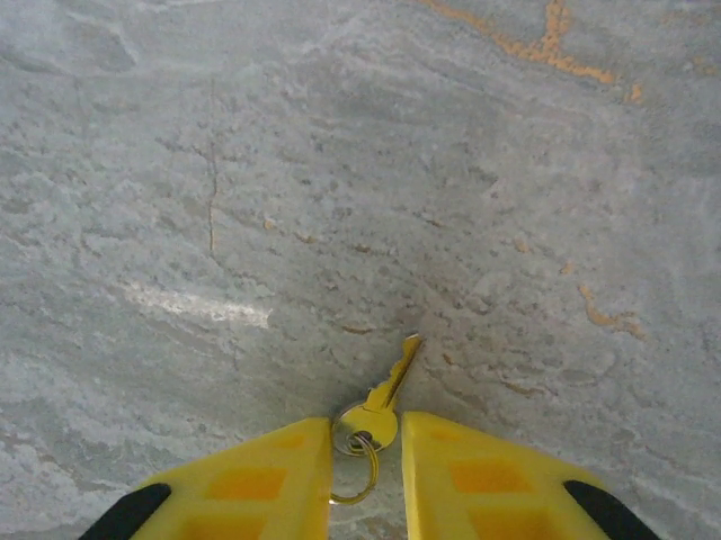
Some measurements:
For this image, determine the depth of the small brass key near (390, 384). Give it in millimetres.
=> 90 millimetres
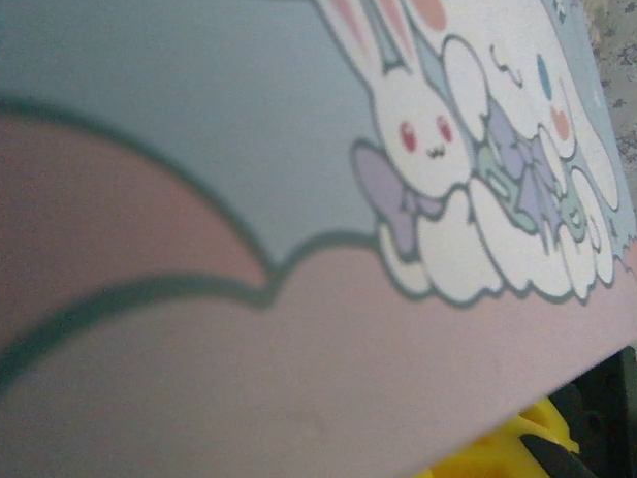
For this image, determine the depth of the point at (235, 164). Give it in millimetres.
=> 46 millimetres
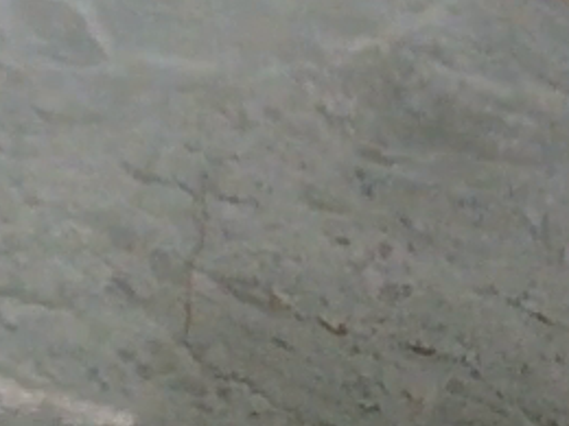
For this image, determine the depth of the table near (244, 226). Give it in millimetres.
=> 104 millimetres
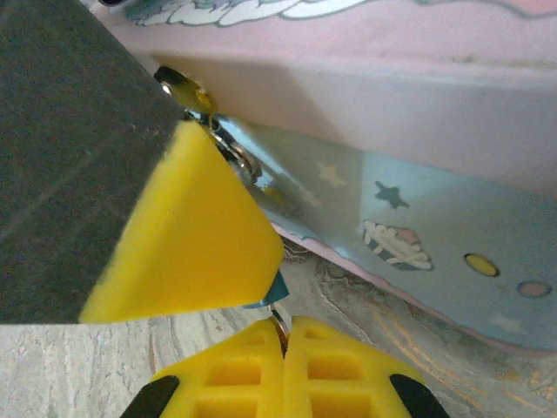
For this image, determine the depth of the yellow wedge near (191, 225). Give it in millimetres.
=> 57 millimetres
